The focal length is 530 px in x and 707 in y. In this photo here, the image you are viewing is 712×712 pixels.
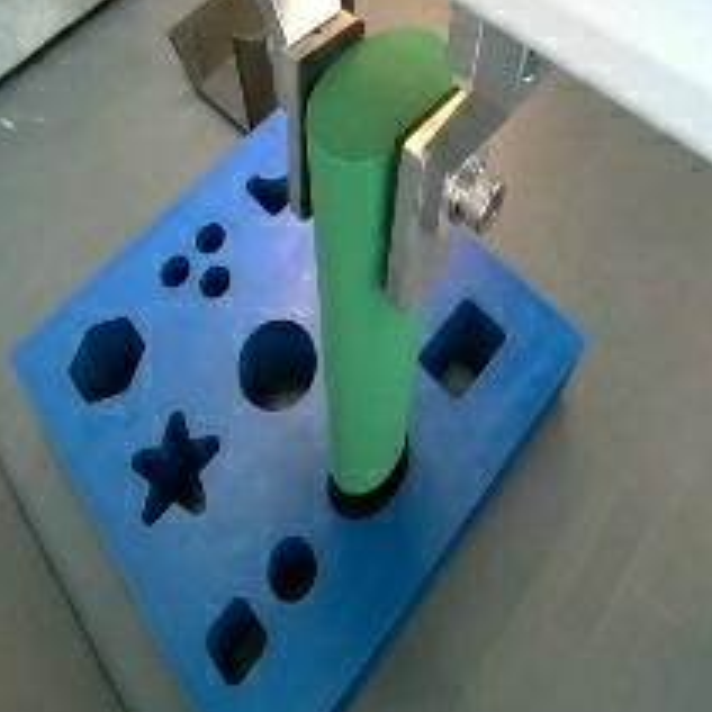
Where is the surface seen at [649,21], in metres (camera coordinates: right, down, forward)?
(0.037, -0.031, 0.066)

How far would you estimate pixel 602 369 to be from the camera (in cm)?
33.1

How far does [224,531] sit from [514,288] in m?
0.181

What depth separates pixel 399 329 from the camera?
171 mm

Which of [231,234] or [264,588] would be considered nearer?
[264,588]

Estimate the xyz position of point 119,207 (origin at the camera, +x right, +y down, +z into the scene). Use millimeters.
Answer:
(-184, -87, 400)

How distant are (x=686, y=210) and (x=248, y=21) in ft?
1.210

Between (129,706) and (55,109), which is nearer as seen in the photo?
(129,706)

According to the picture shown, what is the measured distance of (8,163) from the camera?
426 mm

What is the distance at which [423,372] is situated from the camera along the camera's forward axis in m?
0.277

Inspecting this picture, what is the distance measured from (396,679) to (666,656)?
13.3 centimetres

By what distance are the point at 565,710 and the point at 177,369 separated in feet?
0.768

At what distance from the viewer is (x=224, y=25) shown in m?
0.448

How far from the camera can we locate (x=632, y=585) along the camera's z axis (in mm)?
281

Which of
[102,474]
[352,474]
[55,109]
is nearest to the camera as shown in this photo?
[352,474]

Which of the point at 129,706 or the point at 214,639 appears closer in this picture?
the point at 214,639

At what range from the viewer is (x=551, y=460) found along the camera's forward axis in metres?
0.309

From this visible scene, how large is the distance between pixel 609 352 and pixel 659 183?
0.403ft

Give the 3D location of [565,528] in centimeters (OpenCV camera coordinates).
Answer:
(11.4, 7.0, 29.4)

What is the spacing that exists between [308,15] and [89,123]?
1.292 ft

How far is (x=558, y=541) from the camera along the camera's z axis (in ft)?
0.956

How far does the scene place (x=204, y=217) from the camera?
0.326m

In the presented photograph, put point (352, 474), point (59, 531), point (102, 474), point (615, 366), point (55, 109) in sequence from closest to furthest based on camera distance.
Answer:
point (352, 474) → point (102, 474) → point (59, 531) → point (615, 366) → point (55, 109)
